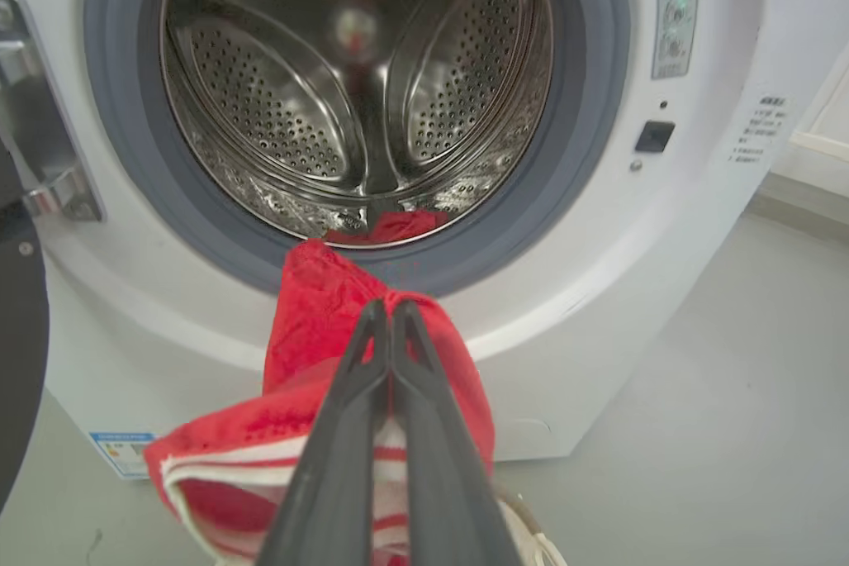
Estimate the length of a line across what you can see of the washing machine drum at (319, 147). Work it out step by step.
Physical size ≈ 33.6 cm
Opposite edges: (115, 147), (602, 147)
Size in the image = 602 − 115 = 487 px
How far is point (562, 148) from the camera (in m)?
0.300
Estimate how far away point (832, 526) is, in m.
0.544
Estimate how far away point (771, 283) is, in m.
0.984
